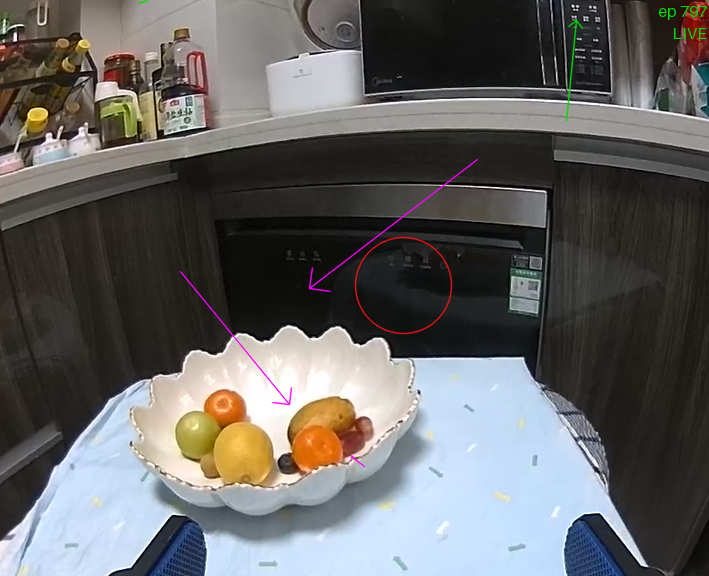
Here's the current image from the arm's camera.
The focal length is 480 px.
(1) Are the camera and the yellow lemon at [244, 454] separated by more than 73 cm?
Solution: No
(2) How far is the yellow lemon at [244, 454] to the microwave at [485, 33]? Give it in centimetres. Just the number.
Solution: 73.2
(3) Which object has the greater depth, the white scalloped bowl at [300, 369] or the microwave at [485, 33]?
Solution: microwave
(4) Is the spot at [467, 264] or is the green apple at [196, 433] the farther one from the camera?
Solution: spot at [467, 264]
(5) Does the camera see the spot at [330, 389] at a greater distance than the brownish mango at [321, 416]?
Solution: Yes
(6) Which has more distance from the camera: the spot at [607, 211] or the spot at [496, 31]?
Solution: spot at [496, 31]
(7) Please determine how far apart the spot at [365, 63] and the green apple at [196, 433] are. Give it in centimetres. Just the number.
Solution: 71.5
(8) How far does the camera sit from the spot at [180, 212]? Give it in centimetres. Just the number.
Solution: 85.2
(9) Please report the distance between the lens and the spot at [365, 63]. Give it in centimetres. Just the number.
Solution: 83.2
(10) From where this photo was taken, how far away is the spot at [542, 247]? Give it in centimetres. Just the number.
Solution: 59.3
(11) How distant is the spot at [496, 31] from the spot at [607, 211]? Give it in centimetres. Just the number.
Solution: 38.1
